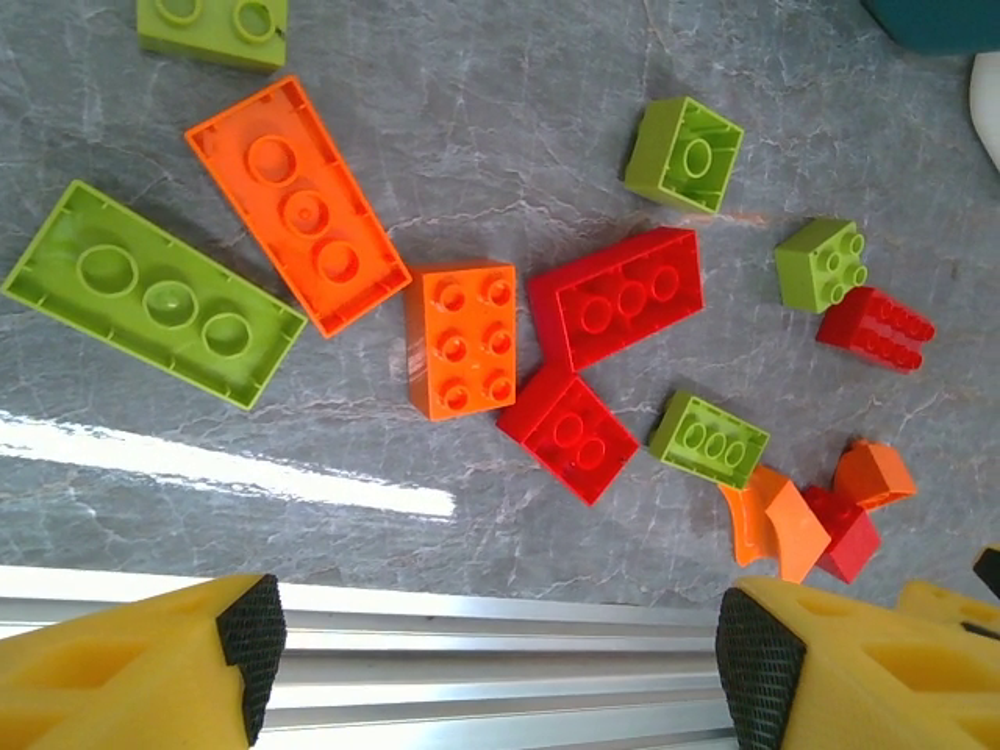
The horizontal direction the orange six-stud brick at 461,341 must move in the image to reach the long green plate at 150,292 is left.
To place the red oblong brick at 613,297 at the long orange plate at 297,203, the robot would have to move it horizontally to the left in the image.
Vertical direction of the long orange plate at 297,203 from the orange six-stud brick at 461,341 in the frame: up
